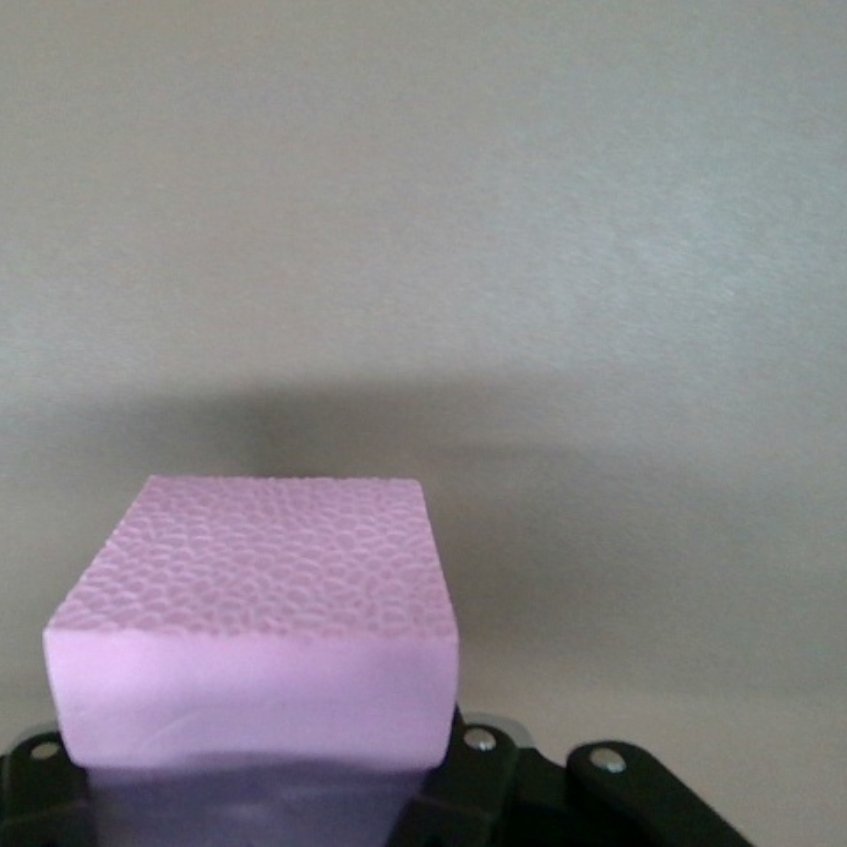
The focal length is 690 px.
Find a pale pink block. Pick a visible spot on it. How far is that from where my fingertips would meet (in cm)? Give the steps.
Where the fingertips would meet: at (284, 674), depth ≈ 16.4 cm
Pale pink block: at (251, 618), depth ≈ 10.1 cm
Ahead = object depth − fingertip depth = 10.1 − 16.4 = -6.3 cm
Right of the fingertips ≈ -0.1 cm
Down from the fingertips ≈ -3.1 cm
Distance = √(ahead² + right² + down²) = √((-6.3)² + (-0.1)² + (-3.1)²) = 7.0 cm
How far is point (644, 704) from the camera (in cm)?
21.3
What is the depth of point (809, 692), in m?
0.203
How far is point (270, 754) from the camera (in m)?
0.103
